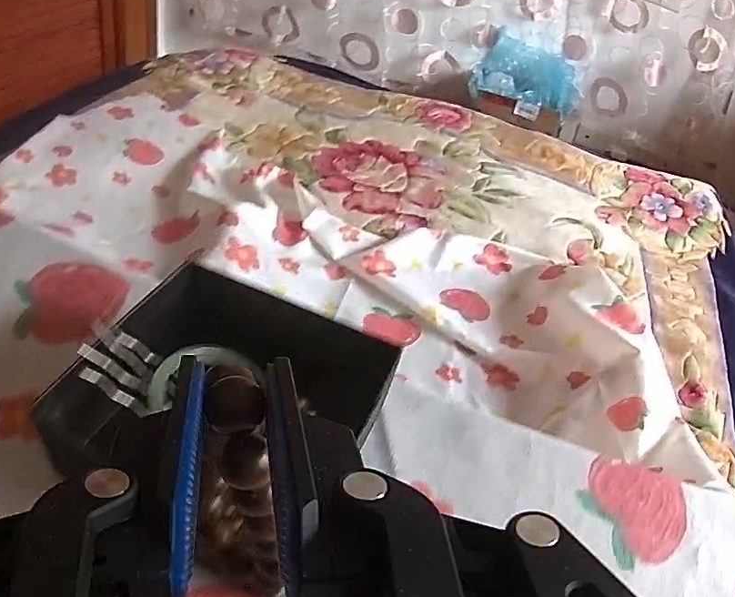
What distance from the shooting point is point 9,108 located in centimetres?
92.2

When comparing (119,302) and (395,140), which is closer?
(119,302)

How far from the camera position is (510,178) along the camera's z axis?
3.722 feet

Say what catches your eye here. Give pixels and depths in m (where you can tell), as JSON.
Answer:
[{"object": "dark brown bead bracelet", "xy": [238, 444]}, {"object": "black jewelry box", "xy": [329, 344], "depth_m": 0.283}]

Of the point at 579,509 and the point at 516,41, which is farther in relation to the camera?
the point at 516,41

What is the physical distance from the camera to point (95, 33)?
1095mm

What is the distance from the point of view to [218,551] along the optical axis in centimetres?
20.5

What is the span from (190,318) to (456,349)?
49.2 centimetres

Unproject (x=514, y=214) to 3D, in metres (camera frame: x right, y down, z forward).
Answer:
(0.285, -0.152, 1.043)

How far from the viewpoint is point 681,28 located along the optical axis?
1539 mm

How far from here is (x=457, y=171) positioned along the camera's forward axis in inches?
44.63

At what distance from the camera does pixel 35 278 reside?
0.336 metres

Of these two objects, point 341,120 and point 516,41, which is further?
point 516,41

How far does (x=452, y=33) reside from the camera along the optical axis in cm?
183.9

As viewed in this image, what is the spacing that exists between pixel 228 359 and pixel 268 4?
79.87 inches

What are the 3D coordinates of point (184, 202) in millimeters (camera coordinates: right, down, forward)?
(-284, -149, 832)

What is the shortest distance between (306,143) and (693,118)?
1.478 meters

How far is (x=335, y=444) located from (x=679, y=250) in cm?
117.0
